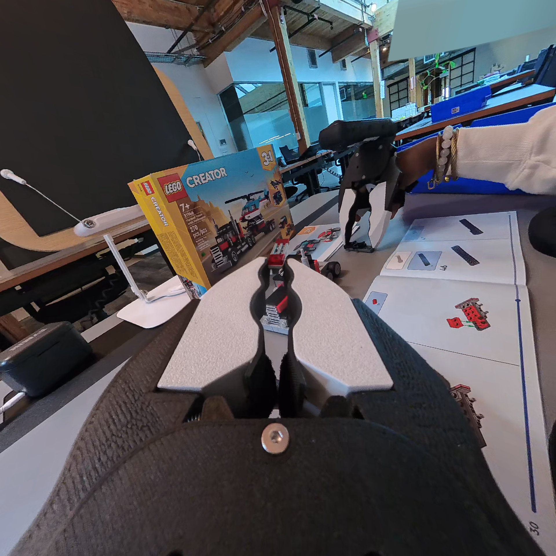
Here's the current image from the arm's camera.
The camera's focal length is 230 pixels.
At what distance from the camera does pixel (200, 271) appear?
0.336 metres
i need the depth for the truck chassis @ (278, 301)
0.241 metres
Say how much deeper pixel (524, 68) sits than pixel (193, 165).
2.949 metres
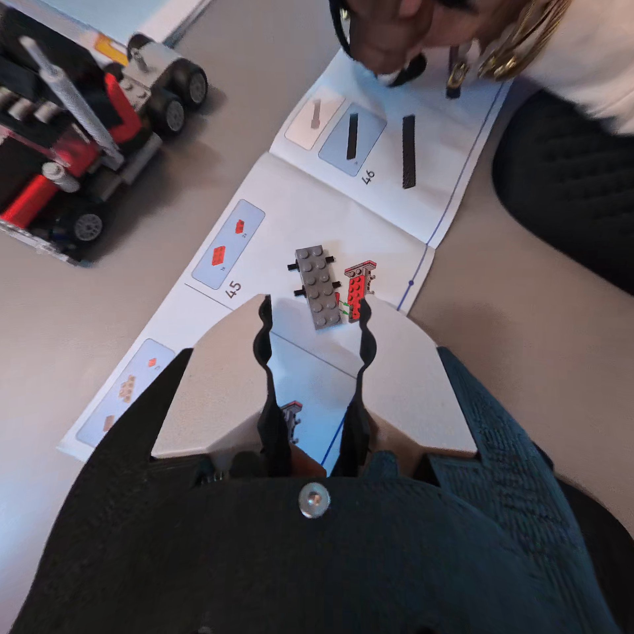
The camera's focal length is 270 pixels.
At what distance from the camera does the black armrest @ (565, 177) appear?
0.179 metres
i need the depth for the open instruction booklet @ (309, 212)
0.169 metres
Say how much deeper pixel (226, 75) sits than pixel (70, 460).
0.047 metres
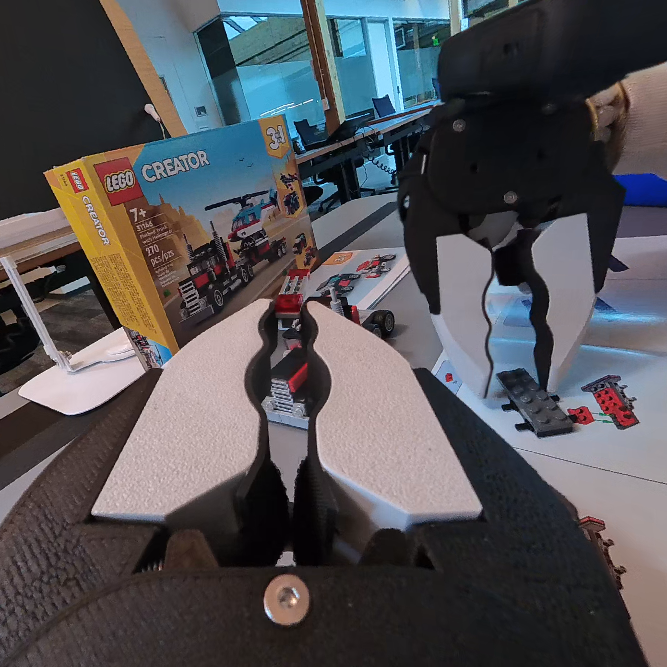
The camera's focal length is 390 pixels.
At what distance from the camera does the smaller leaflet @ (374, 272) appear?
0.462 metres
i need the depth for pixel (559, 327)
0.209 metres
